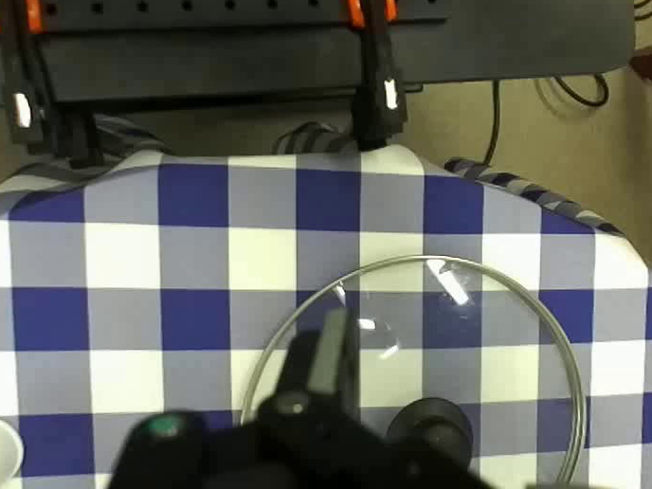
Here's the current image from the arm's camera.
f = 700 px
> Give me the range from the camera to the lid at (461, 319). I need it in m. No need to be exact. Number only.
0.49
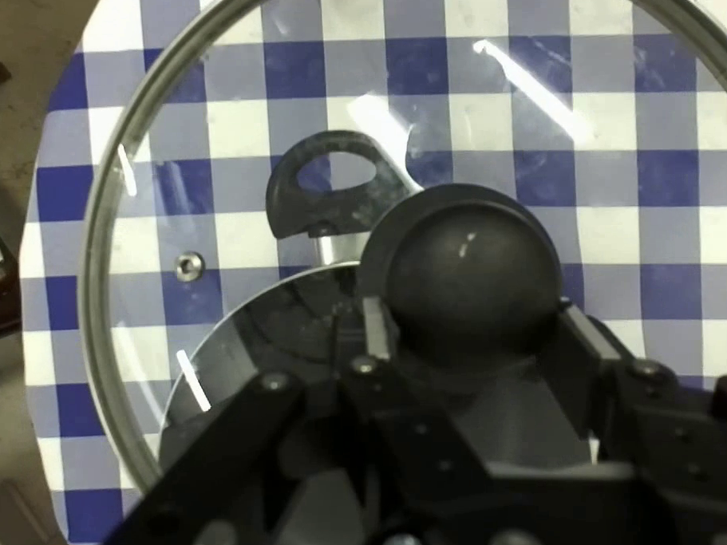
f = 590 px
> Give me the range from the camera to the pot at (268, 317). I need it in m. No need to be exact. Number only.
0.21
